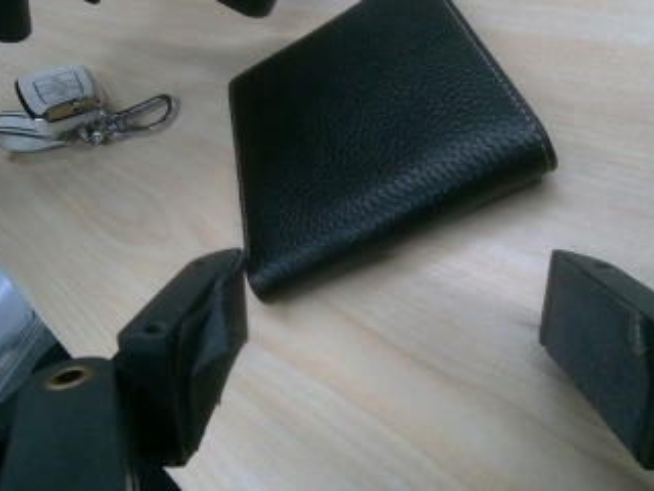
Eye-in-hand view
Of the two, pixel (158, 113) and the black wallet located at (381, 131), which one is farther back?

Probably pixel (158, 113).

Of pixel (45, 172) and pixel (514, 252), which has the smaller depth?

Pixel (514, 252) is closest.

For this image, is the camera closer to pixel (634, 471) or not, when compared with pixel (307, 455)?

Yep.

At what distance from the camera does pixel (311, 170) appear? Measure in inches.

Roughly 6.0 inches from the viewpoint.

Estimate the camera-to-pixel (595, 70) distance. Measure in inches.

Close to 5.4 inches.

